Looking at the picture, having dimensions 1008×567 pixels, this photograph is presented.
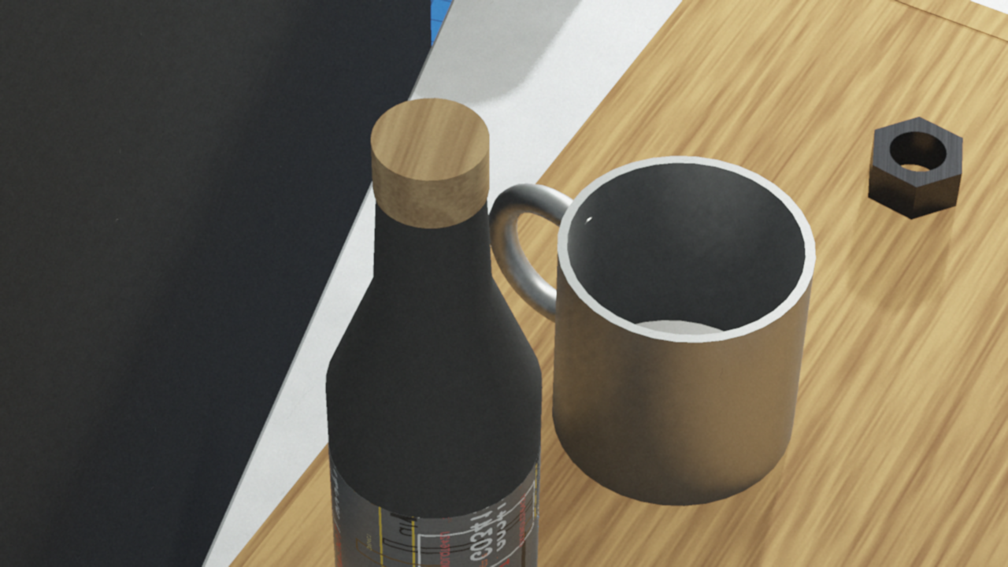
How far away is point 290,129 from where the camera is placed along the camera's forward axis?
5.101 ft

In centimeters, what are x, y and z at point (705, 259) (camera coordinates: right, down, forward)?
(6.8, -0.8, 94.2)

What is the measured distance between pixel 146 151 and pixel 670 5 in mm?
362

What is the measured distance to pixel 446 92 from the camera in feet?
4.91

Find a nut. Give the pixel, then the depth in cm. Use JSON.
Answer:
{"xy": [919, 151], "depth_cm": 102.1}

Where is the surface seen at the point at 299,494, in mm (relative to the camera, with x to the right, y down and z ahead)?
(-67, 69, 918)

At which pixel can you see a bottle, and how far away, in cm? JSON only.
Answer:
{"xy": [433, 367], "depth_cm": 73.5}

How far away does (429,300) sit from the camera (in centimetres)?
72.2

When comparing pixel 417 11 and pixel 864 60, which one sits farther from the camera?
pixel 417 11

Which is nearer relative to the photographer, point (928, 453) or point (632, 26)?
point (928, 453)

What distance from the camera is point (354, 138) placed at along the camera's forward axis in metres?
1.70

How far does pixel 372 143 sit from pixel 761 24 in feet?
1.33

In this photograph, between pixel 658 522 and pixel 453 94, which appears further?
pixel 453 94

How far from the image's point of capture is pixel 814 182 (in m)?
1.02

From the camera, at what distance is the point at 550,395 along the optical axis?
3.110ft

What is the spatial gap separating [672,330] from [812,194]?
89 millimetres

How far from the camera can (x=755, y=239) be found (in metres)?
0.92

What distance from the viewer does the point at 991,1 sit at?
1538 mm

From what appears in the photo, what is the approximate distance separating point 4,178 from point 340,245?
0.59 m
